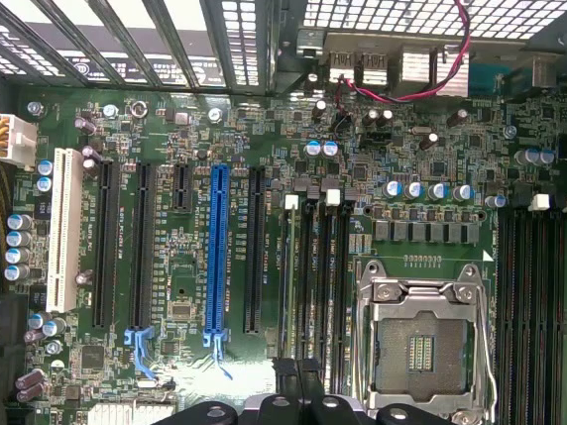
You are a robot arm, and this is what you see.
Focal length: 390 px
The empty processor socket @ x=422, y=346 appears at a camera distance of 21.7cm.
Relative to the camera, the spot at pixel x=527, y=79 sits at a depth of 21.1cm.
The depth at the spot at pixel x=386, y=383 is 21.4cm.
The picture puts the spot at pixel x=357, y=276 at a depth of 21.9cm.
The spot at pixel x=559, y=292 has a depth from the camera of 22.1cm.
